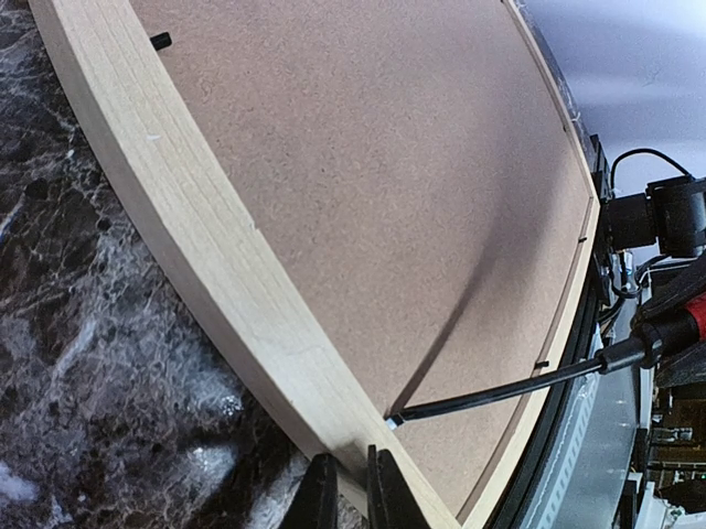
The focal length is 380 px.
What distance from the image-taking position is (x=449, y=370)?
13.4 cm

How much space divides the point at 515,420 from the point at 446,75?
0.17 m

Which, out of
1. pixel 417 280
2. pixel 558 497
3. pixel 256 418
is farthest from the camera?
pixel 558 497

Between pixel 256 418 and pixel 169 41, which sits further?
pixel 256 418

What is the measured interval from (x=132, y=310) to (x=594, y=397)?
1.290 feet

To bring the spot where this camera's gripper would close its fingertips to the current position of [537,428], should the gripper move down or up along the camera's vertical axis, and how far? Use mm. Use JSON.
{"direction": "down", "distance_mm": 56}

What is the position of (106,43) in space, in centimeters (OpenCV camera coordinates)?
(-5.5, -5.2, 6.5)

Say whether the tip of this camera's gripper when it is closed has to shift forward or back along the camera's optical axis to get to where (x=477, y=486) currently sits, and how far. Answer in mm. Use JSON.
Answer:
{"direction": "forward", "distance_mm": 44}

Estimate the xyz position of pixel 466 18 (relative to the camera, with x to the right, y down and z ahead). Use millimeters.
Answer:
(81, -164, 204)

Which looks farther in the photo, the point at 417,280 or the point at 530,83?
the point at 530,83

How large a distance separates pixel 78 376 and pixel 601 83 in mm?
645

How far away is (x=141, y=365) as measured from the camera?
0.08 meters

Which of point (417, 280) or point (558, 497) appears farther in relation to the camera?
point (558, 497)

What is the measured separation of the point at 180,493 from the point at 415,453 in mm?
77

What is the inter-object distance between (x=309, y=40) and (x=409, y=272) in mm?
88

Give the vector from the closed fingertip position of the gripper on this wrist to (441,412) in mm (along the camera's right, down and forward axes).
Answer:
(28, -8, 17)

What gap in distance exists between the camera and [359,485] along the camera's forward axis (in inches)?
3.59

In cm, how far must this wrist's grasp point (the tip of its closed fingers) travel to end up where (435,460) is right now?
4.7

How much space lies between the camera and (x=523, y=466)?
7.93 inches

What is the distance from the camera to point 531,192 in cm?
20.9

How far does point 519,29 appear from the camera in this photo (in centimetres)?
29.4

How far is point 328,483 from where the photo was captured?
0.07m

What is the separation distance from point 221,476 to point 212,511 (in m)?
0.01

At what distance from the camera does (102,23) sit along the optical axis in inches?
2.55

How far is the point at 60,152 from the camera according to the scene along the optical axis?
75mm

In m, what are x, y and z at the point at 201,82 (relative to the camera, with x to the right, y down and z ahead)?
(-0.038, -0.049, 0.087)

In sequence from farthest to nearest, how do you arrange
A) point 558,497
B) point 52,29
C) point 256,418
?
point 558,497 → point 256,418 → point 52,29
